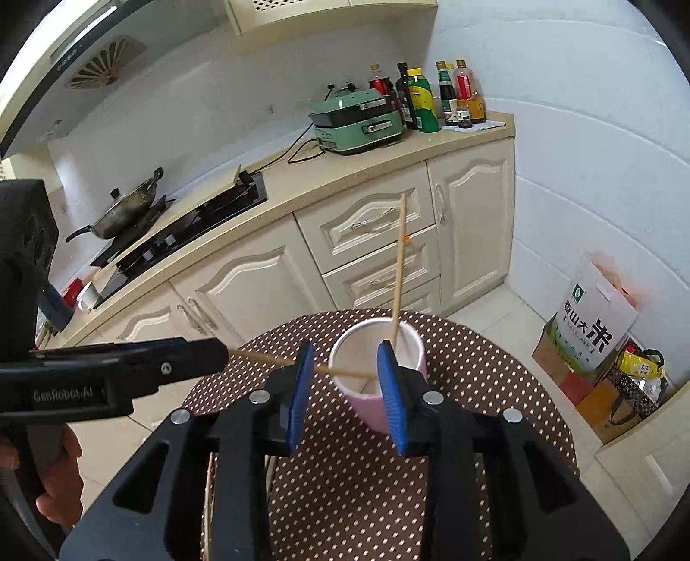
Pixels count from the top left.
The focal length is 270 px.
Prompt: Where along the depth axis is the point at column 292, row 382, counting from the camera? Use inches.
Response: It's 3.4 in away.

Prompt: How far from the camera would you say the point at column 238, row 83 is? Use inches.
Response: Approximately 31.8 in.

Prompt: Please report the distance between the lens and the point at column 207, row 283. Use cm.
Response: The point at column 207, row 283 sits about 67.1 cm away.

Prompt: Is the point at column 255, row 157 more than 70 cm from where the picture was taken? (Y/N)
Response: Y

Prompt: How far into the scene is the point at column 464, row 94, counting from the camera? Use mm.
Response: Somewhere near 695 mm.

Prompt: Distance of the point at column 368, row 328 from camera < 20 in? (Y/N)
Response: Y

